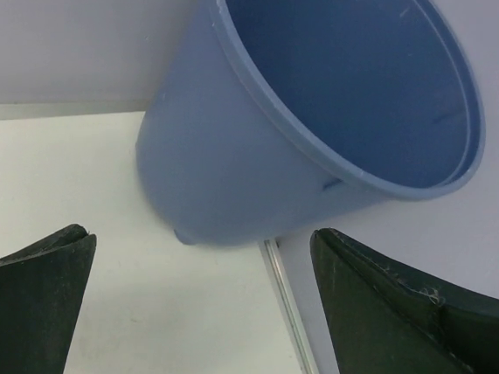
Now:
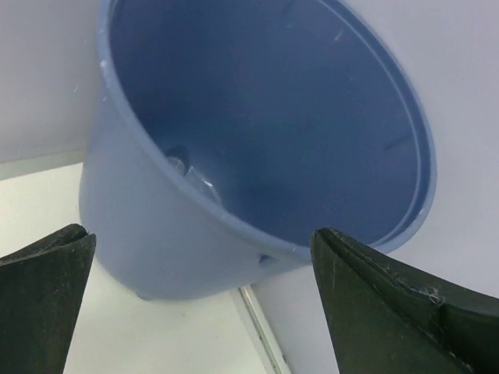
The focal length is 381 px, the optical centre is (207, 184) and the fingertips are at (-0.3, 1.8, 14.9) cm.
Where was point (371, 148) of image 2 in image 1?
[421, 120]
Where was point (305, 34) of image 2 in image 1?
[371, 8]
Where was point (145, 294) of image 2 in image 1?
[188, 235]
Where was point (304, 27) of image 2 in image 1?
[371, 1]
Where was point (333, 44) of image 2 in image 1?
[397, 19]
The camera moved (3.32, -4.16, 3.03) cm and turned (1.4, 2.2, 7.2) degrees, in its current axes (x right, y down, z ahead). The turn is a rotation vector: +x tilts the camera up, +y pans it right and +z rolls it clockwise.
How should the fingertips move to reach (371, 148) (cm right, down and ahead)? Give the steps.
Match in image 1: (421, 120)
Lens distortion: small
Corrected for the turn = (421, 120) rotated by (-1.4, -2.2, -7.2) degrees = (392, 106)
Parallax in y = 106 − 148 = -42 px
Pixels from centre = 106 − 184 = -78 px
Depth = (focal length × move down − pixels from centre × move ahead) / parallax = (381 × (-4.16) − (-78) × 3.03) / (-42) = (-1584.96 − (-236.34)) / (-42) = -1348.62 / (-42) = 32.1 cm
Right of the camera = (x − centre x) × depth / focal length = (371 − 207) × 32.1 / 381 = 13.8 cm
Down from the camera = (y − centre y) × depth / focal length = (148 − 184) × 32.1 / 381 = -3.0 cm
From the fingertips = (right, down, depth) − fingertips = (13.8, -3.0, 32.1) − (-0.3, 1.8, 14.9) = (14.1, -4.8, 17.2) cm
Between the fingers? no
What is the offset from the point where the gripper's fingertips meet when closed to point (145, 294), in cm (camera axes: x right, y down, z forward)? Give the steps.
Match in image 1: (188, 235)
Lens distortion: small
Corrected for the turn = (188, 235) rotated by (-1.4, -2.2, -7.2) degrees = (180, 248)
Parallax in y = 248 − 294 = -46 px
Pixels from centre = 248 − 184 = 64 px
Depth = (focal length × move down − pixels from centre × move ahead) / parallax = (381 × (-4.16) − 64 × 3.03) / (-46) = (-1584.96 − 193.92) / (-46) = -1778.88 / (-46) = 38.7 cm
Right of the camera = (x − centre x) × depth / focal length = (145 − 207) × 38.7 / 381 = -6.3 cm
Down from the camera = (y − centre y) × depth / focal length = (294 − 184) × 38.7 / 381 = 11.2 cm
From the fingertips = (right, down, depth) − fingertips = (-6.3, 11.2, 38.7) − (-0.3, 1.8, 14.9) = (-6.0, 9.4, 23.8) cm
Between the fingers? no
